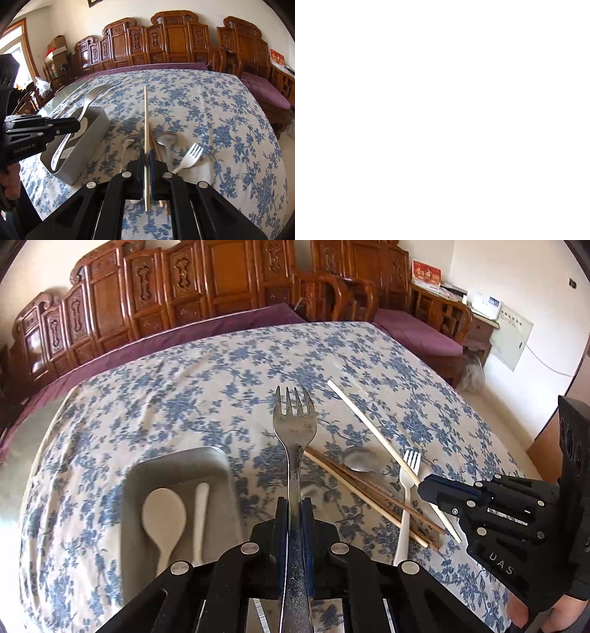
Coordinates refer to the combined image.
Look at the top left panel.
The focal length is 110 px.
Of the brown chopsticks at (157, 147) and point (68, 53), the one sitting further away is point (68, 53).
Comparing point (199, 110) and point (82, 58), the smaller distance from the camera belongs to point (199, 110).
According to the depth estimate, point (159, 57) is 1097 mm from the camera.
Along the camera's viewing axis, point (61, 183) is 185 mm out.
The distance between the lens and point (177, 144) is 224 mm.
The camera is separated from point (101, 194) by 67 mm.
